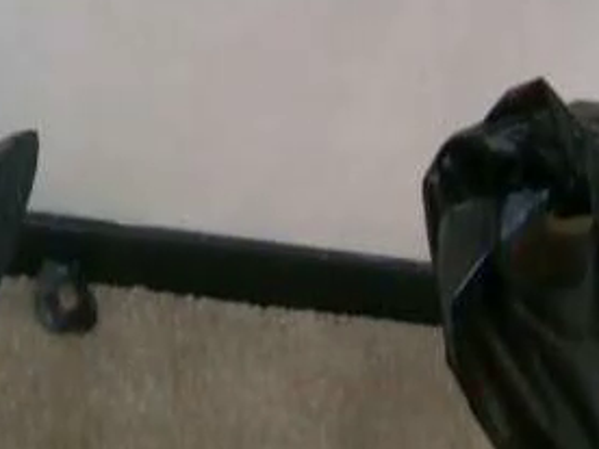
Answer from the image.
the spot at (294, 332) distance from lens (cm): 62.3
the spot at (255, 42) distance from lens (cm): 50.5
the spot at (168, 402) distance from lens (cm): 54.8
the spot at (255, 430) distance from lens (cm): 55.6
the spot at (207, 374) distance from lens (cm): 57.4
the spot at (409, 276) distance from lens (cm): 64.3
